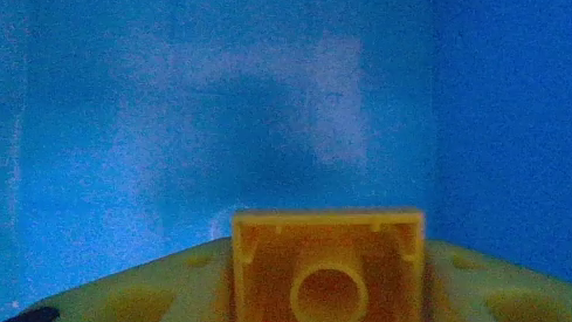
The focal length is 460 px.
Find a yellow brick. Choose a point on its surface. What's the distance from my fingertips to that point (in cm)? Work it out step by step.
Where the fingertips would meet: pixel (328, 262), depth ≈ 9.3 cm
Yellow brick: pixel (329, 242), depth ≈ 8.2 cm
Forward = object depth - fingertip depth = 8.2 - 9.3 = -1.1 cm
Right of the fingertips ≈ 0.0 cm
Down from the fingertips ≈ -0.8 cm
Total distance = √(forward² + right² + down²) = √((-1.1)² + 0.0² + (-0.8)²) = 1.4 cm
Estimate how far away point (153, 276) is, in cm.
7.2
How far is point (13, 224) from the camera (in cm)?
12.9
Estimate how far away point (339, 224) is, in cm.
8.1
